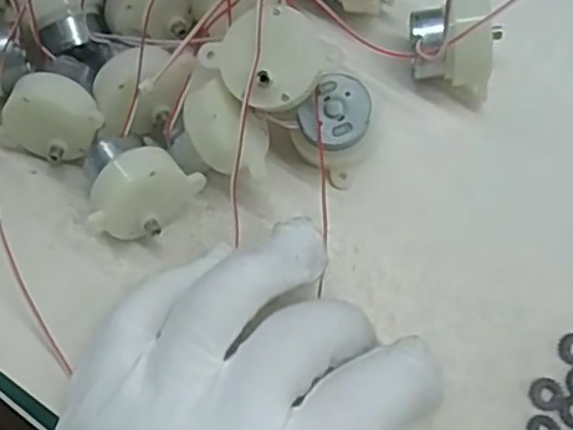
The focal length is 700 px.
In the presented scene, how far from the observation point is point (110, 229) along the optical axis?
0.228m

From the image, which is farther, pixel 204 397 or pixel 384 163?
pixel 384 163

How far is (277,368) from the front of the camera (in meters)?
0.199

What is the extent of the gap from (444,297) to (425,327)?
13 mm

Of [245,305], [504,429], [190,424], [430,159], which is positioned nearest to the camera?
[190,424]

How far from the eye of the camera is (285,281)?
21.9 cm

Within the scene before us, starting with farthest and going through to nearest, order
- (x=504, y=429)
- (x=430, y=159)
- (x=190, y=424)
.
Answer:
(x=430, y=159) > (x=504, y=429) > (x=190, y=424)

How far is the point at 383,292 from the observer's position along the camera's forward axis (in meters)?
0.253

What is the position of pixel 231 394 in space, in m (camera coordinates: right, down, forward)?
(-0.016, 0.050, 0.194)

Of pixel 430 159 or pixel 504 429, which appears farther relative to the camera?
pixel 430 159

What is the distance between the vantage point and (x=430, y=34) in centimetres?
25.7

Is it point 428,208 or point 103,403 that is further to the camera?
point 428,208

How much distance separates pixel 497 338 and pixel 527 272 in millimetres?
26

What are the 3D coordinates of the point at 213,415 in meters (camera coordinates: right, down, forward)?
(-0.021, 0.055, 0.190)

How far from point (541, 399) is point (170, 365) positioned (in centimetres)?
12.7

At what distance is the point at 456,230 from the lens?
0.868 feet

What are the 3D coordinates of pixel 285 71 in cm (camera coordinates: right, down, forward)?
(-0.2, -4.5, 22.8)

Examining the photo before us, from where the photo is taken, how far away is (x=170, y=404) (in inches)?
7.64

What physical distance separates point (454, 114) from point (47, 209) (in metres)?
0.155

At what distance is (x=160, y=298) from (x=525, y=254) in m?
0.131

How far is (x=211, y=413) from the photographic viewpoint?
19.1 centimetres

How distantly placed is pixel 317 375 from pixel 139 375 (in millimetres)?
52

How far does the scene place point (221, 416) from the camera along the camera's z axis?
7.48 inches
